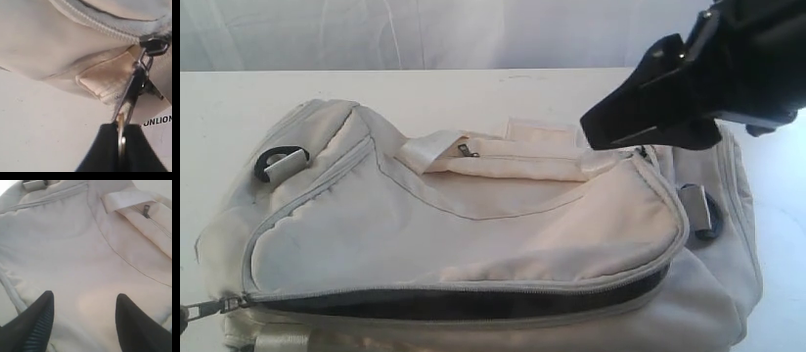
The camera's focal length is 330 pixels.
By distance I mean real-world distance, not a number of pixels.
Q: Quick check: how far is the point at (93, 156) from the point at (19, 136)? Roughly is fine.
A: approx. 261 mm
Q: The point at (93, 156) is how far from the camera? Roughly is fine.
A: approx. 95 mm
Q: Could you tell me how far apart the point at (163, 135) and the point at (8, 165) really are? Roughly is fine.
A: approx. 155 mm
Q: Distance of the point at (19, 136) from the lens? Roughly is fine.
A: approx. 345 mm
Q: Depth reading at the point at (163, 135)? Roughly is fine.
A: approx. 307 mm
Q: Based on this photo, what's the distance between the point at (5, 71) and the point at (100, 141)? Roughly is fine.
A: approx. 271 mm
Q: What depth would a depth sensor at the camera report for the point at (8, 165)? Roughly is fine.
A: approx. 345 mm
